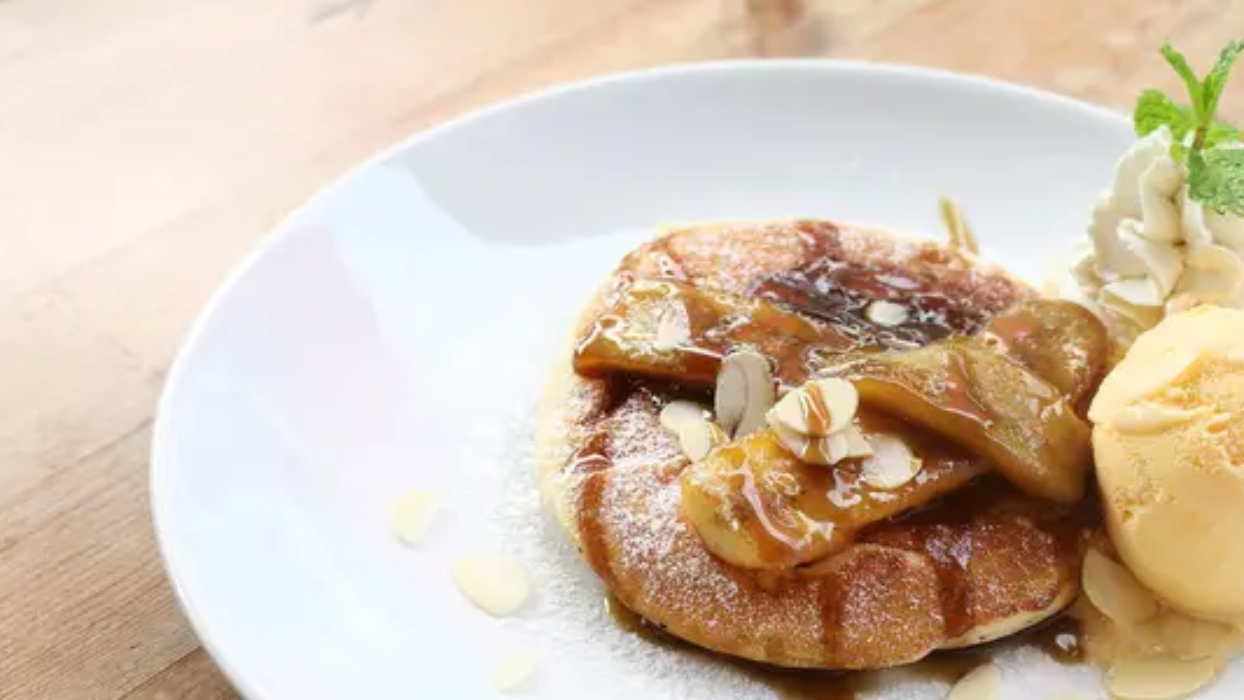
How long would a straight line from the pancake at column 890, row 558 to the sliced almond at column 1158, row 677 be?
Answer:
Around 0.060 metres
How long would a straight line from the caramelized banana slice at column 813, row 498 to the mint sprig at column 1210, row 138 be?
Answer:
Around 0.134 metres
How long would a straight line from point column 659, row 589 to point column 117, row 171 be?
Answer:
Around 0.243 metres
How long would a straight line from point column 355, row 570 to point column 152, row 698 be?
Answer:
Around 0.050 metres
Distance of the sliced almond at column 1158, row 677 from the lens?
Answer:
Around 0.441 metres
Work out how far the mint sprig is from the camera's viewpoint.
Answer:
Around 0.489 metres
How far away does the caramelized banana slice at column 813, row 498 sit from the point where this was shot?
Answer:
Around 0.441 metres
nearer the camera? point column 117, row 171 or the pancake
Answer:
The pancake
